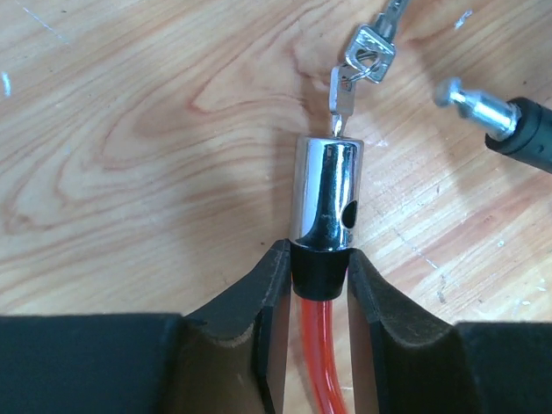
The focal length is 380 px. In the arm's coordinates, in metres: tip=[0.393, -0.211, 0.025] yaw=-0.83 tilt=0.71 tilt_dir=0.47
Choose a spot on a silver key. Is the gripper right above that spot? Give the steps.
Silver key: at (342, 84)
Spot straight below the gripper: (320, 254)
Offset right in the image ≈ 0.008 m
Offset up in the image ≈ 0.065 m
Image right, in the arm's axes = (cos(yaw), sin(yaw)) = (cos(-0.83), sin(-0.83)) = (0.675, -0.738)
Image up, in the arm's axes = (-sin(yaw), cos(yaw)) = (0.738, 0.675)
Move = offset right × image right + offset up × image up = 0.008 × (0.675, -0.738) + 0.065 × (0.738, 0.675) = (0.053, 0.038) m
New position = tip + move = (0.393, -0.211) + (0.053, 0.038) = (0.446, -0.173) m
Length of the move = √(0.053² + 0.038²) = 0.065 m
Lined up (within 0.02 m)? 0.065 ≥ 0.02, so no
